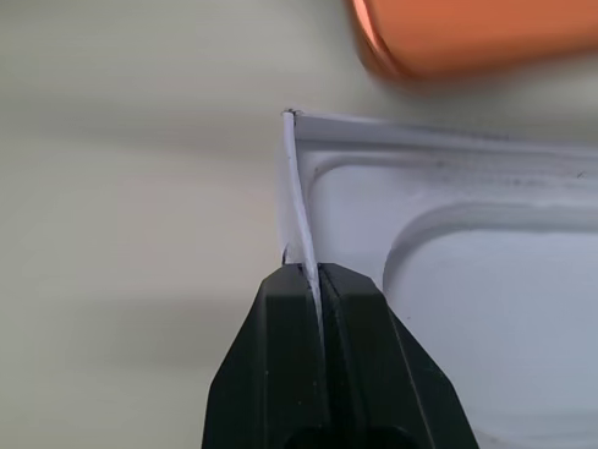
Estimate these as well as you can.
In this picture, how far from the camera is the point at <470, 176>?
126 mm.
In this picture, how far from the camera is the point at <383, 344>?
68 mm.
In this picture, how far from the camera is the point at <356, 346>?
67 mm.
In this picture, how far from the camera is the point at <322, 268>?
88 mm.
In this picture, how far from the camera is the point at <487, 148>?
128 mm.
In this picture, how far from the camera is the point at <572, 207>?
135 mm.
